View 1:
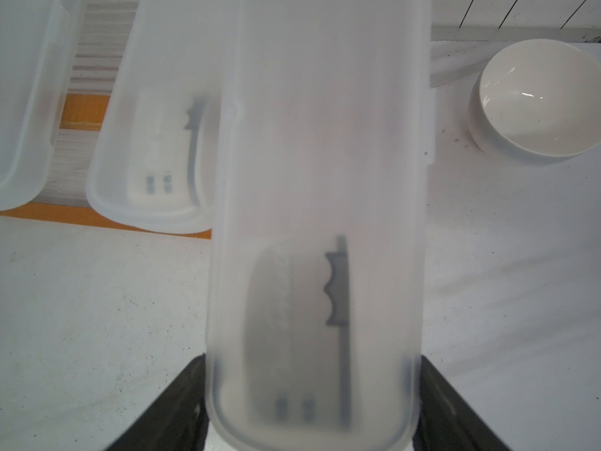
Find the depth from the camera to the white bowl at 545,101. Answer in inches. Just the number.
10.3

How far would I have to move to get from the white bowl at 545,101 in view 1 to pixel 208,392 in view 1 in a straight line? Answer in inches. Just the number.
15.2

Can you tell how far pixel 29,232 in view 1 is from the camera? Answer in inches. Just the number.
13.2

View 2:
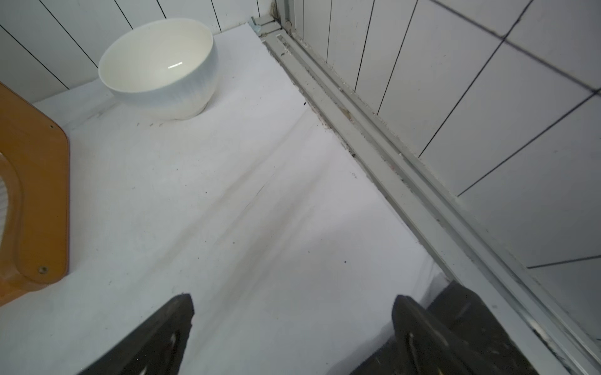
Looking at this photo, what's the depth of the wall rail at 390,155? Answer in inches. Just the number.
9.1

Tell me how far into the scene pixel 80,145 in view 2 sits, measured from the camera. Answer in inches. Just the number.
10.0

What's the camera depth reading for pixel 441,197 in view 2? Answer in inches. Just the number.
8.1

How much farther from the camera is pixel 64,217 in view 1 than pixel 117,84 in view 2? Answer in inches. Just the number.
3.5

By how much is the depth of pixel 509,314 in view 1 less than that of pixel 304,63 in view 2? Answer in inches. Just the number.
3.6

